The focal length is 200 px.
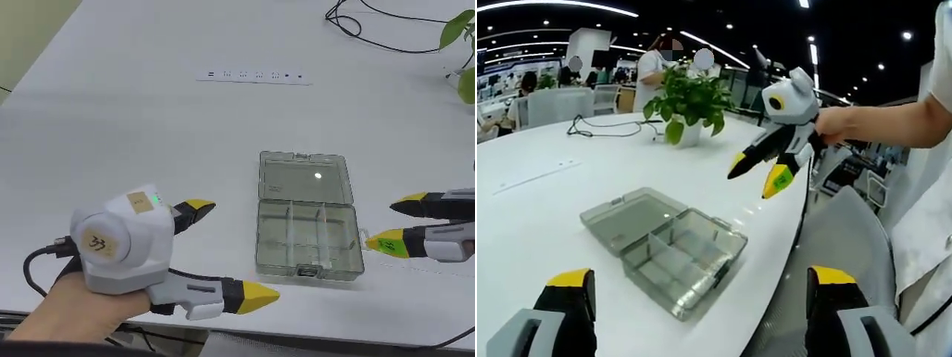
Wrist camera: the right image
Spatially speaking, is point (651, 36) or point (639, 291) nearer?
point (639, 291)

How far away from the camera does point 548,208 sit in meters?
0.28

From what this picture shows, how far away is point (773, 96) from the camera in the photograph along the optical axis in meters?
0.26

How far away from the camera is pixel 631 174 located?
480 mm

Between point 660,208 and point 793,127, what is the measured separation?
0.27m

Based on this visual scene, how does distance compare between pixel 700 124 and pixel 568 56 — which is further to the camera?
pixel 568 56

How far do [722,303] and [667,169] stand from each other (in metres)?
0.41

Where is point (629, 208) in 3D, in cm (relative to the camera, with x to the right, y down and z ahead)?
(-15.4, 5.3, 32.7)

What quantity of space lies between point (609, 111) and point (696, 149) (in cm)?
258.6

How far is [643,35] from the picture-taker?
4089 millimetres

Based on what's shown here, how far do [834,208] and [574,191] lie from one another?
22.34 inches

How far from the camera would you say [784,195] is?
577 mm

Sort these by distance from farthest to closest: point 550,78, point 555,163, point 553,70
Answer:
point 553,70
point 550,78
point 555,163

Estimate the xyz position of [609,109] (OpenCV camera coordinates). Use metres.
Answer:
(-1.623, -1.093, 2.592)

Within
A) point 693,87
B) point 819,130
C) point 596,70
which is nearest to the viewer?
point 819,130

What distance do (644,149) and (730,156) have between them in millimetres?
338

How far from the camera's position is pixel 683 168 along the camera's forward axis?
23.03 inches

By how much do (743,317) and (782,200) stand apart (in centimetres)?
38.9

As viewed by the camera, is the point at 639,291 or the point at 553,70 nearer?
the point at 639,291

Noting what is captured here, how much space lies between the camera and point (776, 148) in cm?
31.7

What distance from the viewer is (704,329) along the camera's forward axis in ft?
0.61

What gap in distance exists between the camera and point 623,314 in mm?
173

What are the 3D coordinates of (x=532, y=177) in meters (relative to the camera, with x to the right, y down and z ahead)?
(-0.467, -0.008, 0.341)
